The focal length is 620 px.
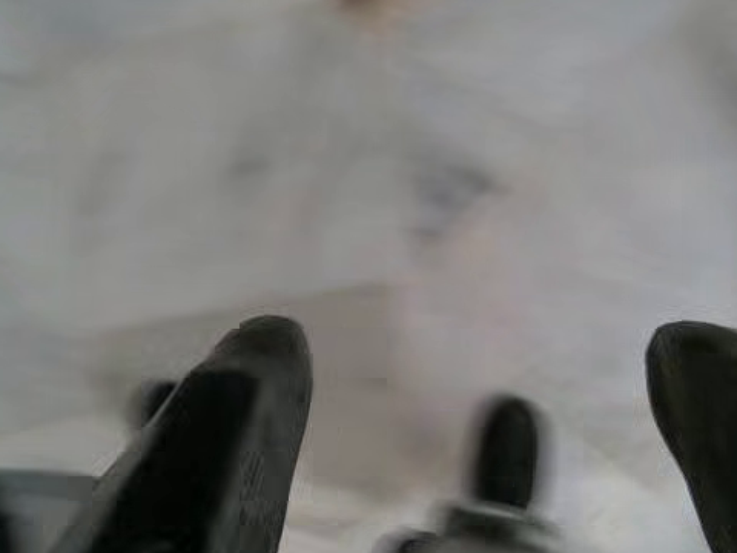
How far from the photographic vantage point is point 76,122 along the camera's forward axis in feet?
2.649

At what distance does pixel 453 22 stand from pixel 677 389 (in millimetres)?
714

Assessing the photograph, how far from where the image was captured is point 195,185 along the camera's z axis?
765mm

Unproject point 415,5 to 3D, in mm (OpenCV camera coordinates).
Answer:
(56, -325, 738)

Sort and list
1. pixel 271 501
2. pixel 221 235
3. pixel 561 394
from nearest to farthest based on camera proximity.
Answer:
1. pixel 271 501
2. pixel 561 394
3. pixel 221 235

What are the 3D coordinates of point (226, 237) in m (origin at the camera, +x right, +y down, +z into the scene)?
(-0.173, -0.047, 0.746)

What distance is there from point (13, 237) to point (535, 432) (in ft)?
2.428

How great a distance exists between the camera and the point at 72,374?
0.770 m

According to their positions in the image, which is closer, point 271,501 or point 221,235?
point 271,501

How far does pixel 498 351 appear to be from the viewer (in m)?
0.619

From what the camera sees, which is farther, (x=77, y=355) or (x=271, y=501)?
(x=77, y=355)

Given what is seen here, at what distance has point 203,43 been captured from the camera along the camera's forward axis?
787mm

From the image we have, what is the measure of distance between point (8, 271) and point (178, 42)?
0.371 meters

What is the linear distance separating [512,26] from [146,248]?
516mm

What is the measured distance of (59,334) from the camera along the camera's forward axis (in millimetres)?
781

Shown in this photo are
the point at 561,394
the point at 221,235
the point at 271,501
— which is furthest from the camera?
the point at 221,235

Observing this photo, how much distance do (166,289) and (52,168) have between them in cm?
23.2

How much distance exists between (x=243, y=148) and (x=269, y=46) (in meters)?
0.132

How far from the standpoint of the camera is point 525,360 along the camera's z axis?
612 mm

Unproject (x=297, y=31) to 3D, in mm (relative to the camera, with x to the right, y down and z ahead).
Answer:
(-89, -302, 764)

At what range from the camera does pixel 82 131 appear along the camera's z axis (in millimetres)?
804

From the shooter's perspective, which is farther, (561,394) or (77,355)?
(77,355)

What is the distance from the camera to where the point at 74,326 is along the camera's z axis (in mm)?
778
